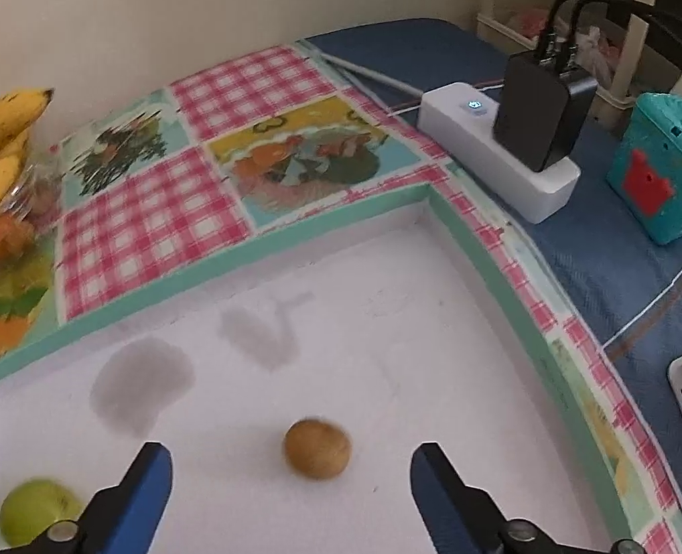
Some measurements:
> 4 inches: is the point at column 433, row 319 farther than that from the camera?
Yes
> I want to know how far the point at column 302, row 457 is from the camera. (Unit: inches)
It's 5.6 inches away.
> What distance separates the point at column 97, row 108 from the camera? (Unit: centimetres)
Roughly 32.9 centimetres from the viewpoint.
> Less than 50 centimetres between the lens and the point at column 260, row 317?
Yes
